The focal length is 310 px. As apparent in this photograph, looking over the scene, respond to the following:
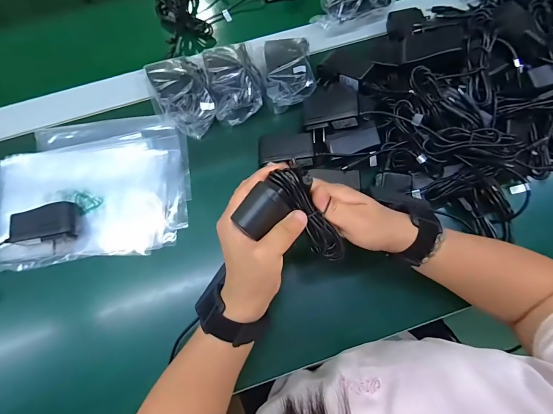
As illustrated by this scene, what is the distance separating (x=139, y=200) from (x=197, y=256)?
0.11 meters

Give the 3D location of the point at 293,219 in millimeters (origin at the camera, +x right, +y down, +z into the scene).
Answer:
(15, 10, 263)

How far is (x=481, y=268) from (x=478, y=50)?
9.72 inches

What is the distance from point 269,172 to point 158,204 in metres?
0.20

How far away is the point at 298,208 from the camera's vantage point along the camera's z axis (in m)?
0.27

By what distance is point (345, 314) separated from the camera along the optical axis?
0.40 meters

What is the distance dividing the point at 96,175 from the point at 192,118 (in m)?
0.15

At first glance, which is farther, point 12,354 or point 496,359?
point 12,354

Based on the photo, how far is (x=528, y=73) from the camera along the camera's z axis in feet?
1.21

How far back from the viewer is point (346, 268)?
407mm

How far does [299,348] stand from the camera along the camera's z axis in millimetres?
392

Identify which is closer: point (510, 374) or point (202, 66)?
point (510, 374)

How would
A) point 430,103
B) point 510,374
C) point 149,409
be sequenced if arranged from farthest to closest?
point 430,103
point 149,409
point 510,374

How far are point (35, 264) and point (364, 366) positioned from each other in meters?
0.40

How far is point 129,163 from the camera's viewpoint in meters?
0.42

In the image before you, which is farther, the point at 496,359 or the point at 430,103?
the point at 430,103

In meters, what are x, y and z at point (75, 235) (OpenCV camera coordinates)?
(-0.247, 0.035, 0.388)

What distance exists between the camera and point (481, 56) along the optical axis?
359 mm

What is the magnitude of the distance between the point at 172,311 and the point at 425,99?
0.39 meters

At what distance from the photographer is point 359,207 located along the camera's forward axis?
0.27 m

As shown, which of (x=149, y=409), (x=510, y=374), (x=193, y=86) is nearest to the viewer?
(x=510, y=374)

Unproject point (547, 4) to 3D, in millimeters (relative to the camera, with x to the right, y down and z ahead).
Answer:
(356, -267, 413)

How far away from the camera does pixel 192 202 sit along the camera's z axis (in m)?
0.42
